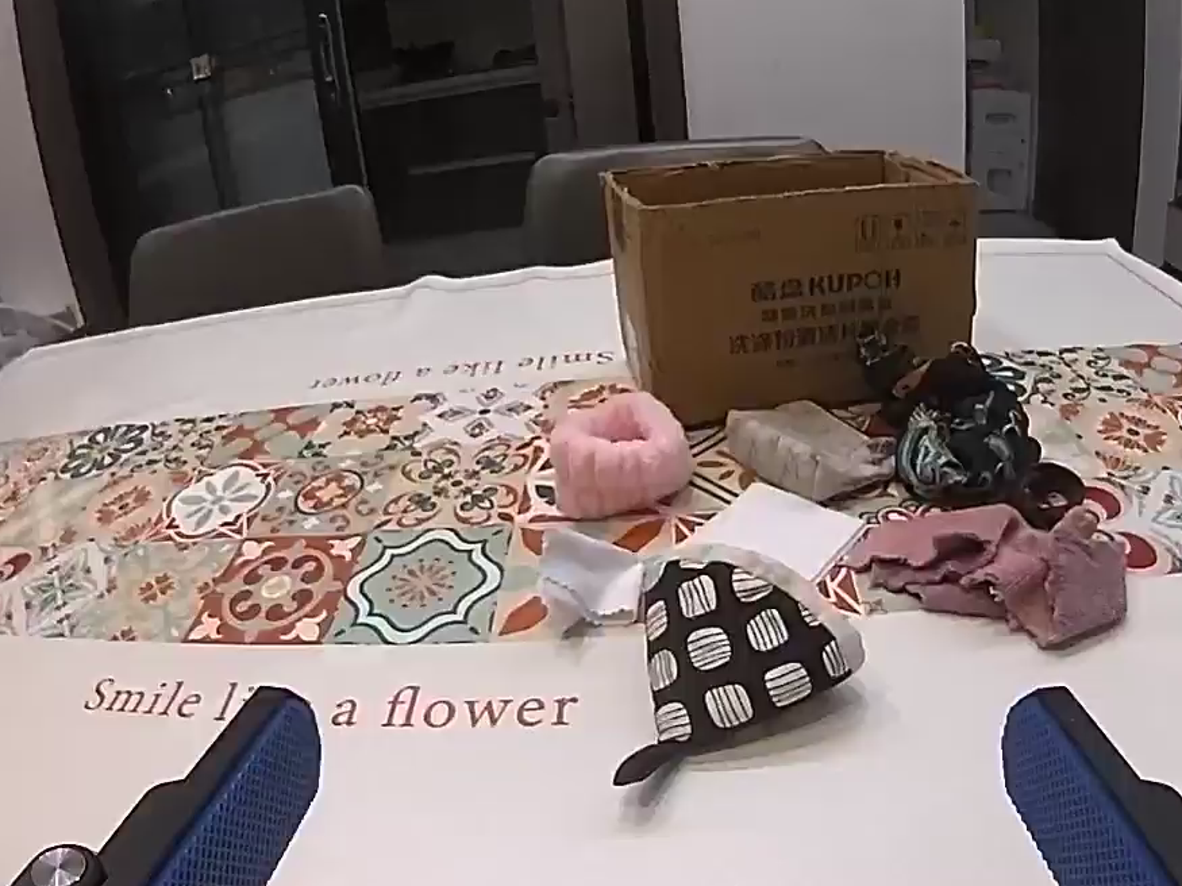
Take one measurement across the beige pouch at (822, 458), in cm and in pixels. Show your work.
Real span ≈ 9.8 cm
Edges: (731, 413), (876, 485)
Span in the image = √((876 − 731)² + (485 − 413)²) = 162 px
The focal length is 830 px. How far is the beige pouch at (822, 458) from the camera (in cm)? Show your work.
Distance from the camera = focal length × real span ÷ span in the image = 830 × 9.8 ÷ 162 = 50.2 cm
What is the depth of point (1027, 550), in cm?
37.4
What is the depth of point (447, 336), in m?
0.748
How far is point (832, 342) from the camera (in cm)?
53.5
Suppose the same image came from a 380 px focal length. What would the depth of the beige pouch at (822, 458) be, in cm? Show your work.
Distance from the camera = focal length × real span ÷ span in the image = 380 × 9.8 ÷ 162 = 23.0 cm
